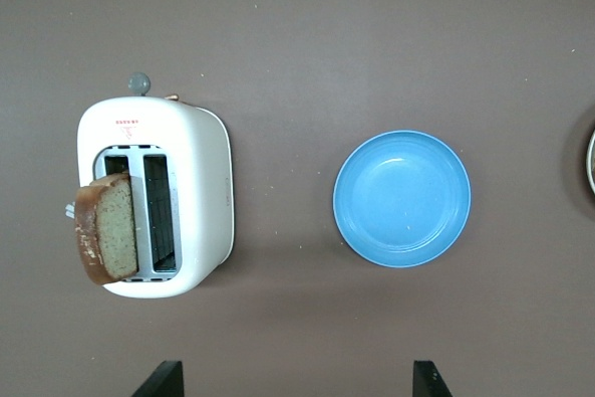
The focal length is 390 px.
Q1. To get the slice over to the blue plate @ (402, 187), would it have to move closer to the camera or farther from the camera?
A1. Farther

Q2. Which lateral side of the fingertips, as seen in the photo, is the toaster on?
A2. Left

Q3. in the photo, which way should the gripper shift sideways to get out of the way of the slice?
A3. Right

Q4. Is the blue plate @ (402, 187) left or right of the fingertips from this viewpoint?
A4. Right

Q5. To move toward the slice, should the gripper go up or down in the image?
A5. Up

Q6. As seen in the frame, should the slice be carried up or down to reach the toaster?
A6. Up

